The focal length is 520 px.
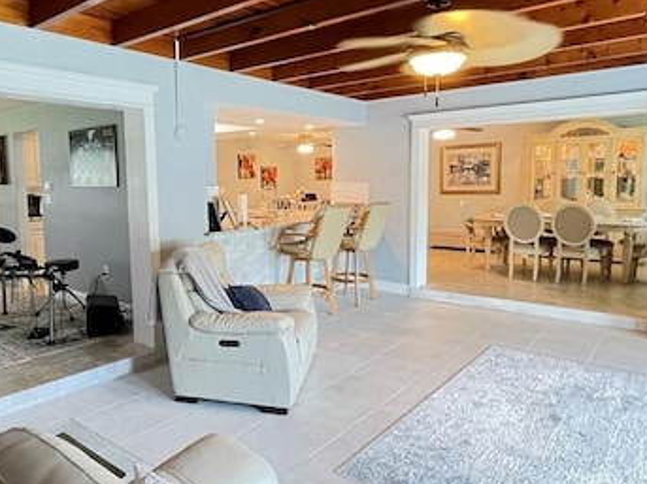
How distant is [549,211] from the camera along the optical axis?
8.34 meters

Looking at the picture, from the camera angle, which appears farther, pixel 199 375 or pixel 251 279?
pixel 251 279

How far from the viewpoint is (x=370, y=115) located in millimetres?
6307

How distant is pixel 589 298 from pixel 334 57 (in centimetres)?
377

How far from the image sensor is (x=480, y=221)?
7.58m

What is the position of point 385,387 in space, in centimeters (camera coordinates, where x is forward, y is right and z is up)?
(349, 39, -95)

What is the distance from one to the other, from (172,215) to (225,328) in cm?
131

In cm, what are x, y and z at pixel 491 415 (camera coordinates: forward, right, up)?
(312, 93, -98)

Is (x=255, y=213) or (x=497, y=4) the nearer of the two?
(x=497, y=4)

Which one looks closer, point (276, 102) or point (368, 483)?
point (368, 483)

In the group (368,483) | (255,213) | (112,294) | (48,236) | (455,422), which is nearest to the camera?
(368,483)

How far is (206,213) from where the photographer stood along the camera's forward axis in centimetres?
424

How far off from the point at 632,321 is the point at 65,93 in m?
4.99

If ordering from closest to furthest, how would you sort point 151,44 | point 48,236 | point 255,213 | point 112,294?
point 151,44
point 112,294
point 48,236
point 255,213

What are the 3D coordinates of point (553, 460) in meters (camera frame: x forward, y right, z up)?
(2.66, 1.08, -1.04)

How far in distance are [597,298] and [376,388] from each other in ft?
11.6

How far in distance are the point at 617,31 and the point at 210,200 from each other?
3.29 meters

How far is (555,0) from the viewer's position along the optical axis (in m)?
2.92

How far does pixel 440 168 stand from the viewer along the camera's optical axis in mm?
9978

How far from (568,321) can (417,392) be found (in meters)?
2.47

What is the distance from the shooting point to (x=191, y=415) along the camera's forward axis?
9.88 feet

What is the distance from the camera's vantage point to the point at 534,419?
3.09 m

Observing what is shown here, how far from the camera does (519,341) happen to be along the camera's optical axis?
4534 millimetres
